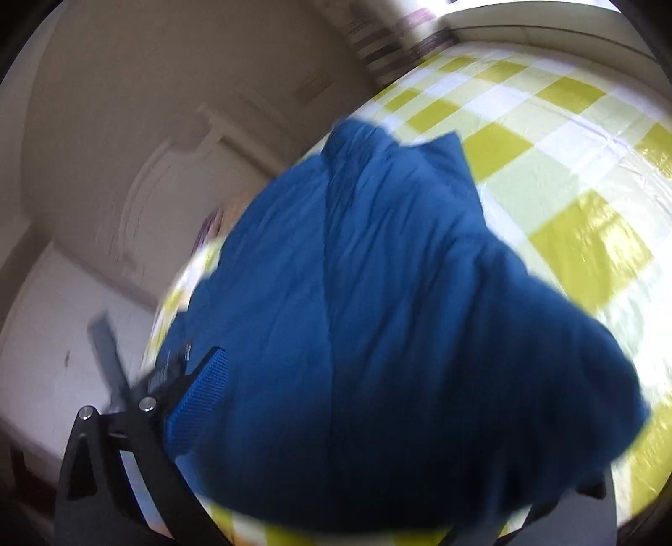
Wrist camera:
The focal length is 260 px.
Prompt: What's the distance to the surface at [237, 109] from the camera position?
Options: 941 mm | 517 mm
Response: 941 mm

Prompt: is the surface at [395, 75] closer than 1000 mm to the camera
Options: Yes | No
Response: Yes

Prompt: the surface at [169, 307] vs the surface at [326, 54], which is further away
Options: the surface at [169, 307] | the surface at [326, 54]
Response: the surface at [326, 54]

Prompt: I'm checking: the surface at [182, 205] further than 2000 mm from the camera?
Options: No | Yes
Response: No

